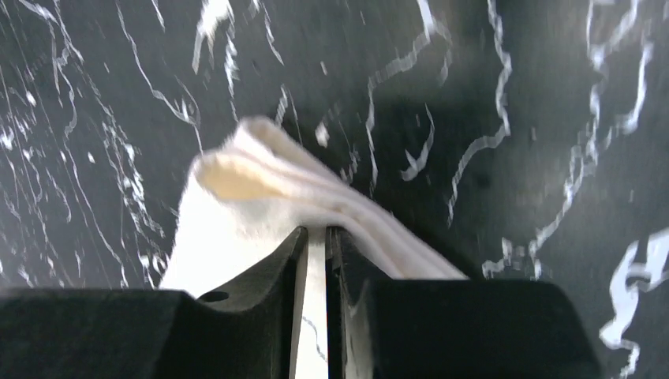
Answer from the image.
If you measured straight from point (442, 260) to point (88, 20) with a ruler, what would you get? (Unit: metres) 0.195 metres
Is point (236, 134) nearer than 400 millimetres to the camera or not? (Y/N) Y
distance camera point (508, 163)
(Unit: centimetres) 11.7 centimetres
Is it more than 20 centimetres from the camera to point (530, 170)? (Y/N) N
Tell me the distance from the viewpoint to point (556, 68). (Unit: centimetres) 10.1 centimetres
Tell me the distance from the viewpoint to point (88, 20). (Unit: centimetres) 16.0 centimetres
